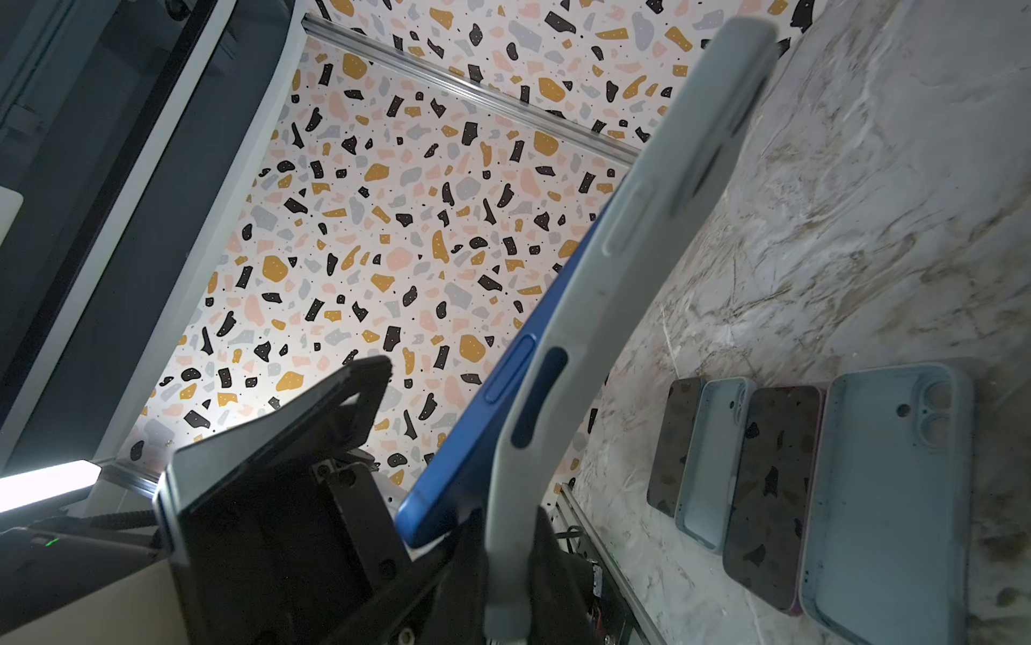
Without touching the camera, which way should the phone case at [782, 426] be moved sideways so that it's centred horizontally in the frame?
left

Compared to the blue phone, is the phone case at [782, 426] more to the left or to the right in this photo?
right

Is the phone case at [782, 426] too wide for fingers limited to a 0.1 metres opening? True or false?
false

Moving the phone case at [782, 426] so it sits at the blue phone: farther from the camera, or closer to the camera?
closer

